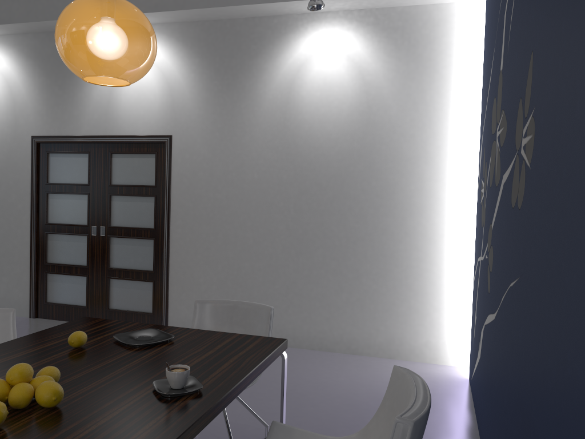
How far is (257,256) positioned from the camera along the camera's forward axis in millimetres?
4994

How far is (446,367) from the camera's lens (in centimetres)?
446

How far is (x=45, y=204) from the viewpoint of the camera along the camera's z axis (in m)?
5.69

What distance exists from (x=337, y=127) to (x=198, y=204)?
5.25 feet

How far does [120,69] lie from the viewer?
5.93 feet

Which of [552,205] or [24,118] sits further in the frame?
[24,118]

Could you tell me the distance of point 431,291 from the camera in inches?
179

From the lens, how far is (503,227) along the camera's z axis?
8.09ft

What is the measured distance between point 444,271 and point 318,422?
191 cm

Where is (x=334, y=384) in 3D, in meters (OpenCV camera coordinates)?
(0.33, 1.29, 3.96)

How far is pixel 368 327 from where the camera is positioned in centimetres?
471

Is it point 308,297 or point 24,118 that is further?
point 24,118

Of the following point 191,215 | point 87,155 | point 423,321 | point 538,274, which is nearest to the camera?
point 538,274

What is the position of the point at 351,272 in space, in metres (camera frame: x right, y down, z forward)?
(0.55, 0.49, 4.74)

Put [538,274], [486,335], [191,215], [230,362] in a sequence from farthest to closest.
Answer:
[191,215] → [486,335] → [230,362] → [538,274]

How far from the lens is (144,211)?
537cm

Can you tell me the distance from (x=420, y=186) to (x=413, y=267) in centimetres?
73

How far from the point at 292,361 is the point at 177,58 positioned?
10.5 feet

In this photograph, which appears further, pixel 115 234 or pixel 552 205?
pixel 115 234

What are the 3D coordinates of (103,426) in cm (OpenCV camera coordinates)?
(-53, 58, 143)

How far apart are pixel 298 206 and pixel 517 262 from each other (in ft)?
9.87

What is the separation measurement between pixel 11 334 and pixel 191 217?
2589mm

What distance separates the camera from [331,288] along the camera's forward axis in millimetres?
4796
